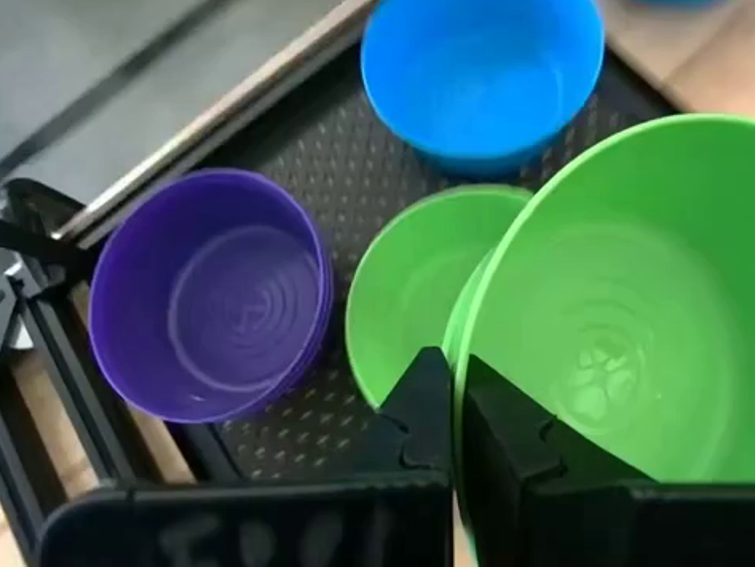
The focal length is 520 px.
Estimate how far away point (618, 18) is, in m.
0.301
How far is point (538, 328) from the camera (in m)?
0.141
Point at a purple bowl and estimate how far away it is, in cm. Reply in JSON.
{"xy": [211, 293], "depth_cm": 28.6}
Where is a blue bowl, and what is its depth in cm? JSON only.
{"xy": [481, 58], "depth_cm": 30.2}
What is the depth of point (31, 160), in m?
1.444
